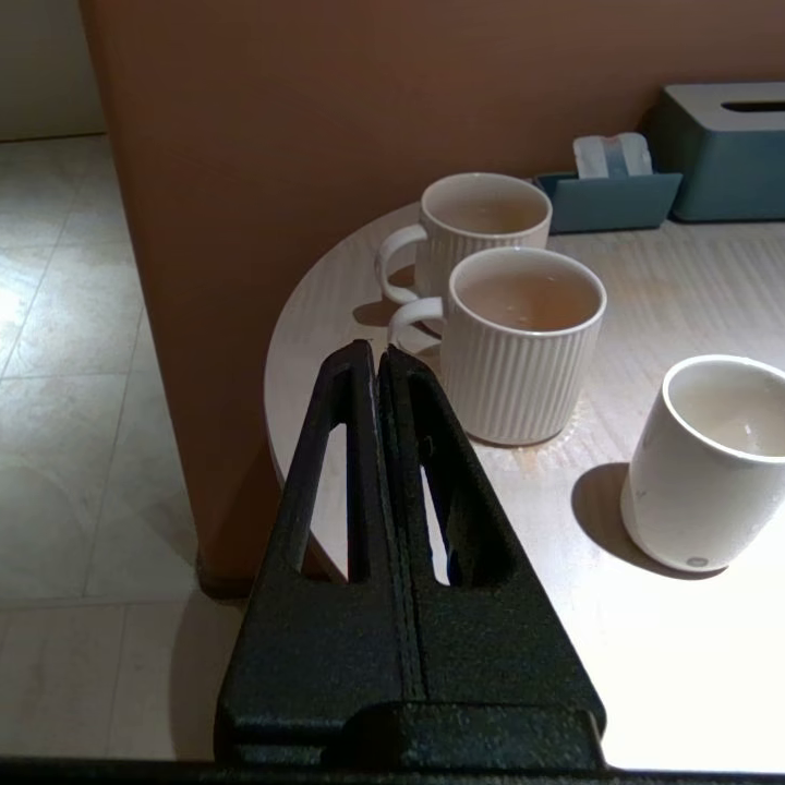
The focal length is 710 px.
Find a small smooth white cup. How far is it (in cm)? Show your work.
Pixel: (478, 192)
Opposite edges: (375, 268), (541, 190)
Span in pixels = √((541 - 375)² + (268 - 190)²) = 183 px
Real span ≈ 13.9 cm
Distance = focal length × real span / span in pixels = 710 × 13.9 / 183 = 53.9 cm
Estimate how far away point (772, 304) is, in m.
0.57
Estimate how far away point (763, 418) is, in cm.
36.9
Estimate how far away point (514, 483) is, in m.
0.45
